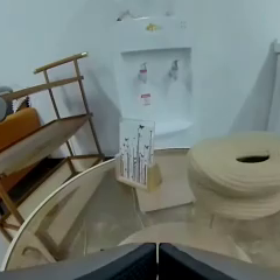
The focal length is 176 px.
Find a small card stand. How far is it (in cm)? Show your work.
Pixel: (135, 154)
Edges: (138, 120), (138, 188)
Span in pixels = 188 - 120 = 68 px
Actual span: about 14.4 cm
Depth = focal length * actual span / span in pixels = 176 * 14.4 / 68 = 37.3 cm
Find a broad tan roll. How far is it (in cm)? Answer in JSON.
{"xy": [250, 170], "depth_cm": 24.4}
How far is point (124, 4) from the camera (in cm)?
51.0
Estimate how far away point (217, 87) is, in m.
0.94
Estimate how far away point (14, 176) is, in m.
0.93
